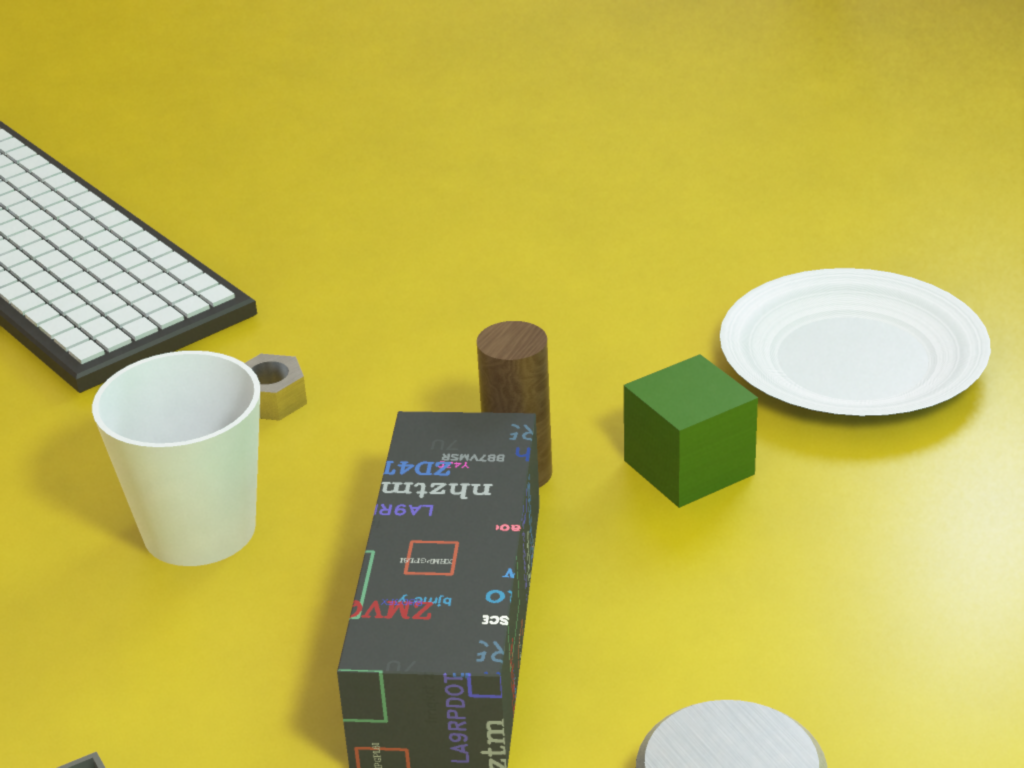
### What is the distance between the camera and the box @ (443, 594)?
Approximately 90.9 centimeters.

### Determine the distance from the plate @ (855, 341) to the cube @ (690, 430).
It's about 19.2 centimeters.

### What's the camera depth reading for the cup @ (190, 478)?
Maybe 99.0 centimeters.

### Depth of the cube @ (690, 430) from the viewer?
Approximately 103.2 centimeters.

